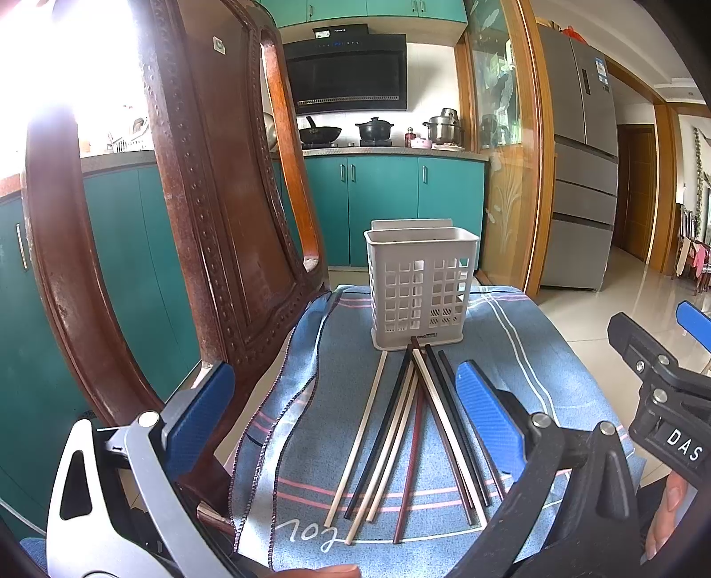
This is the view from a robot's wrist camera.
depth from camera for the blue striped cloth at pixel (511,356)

The blue striped cloth at pixel (511,356) sits about 32.5cm away.

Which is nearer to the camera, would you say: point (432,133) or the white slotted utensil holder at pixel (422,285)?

the white slotted utensil holder at pixel (422,285)

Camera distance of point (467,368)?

Approximately 10.2cm.

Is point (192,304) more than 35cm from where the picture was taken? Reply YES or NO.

NO.

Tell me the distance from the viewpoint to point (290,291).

Approximately 34.5cm.

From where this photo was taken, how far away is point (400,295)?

34.6cm.

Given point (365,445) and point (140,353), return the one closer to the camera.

Looks like point (365,445).

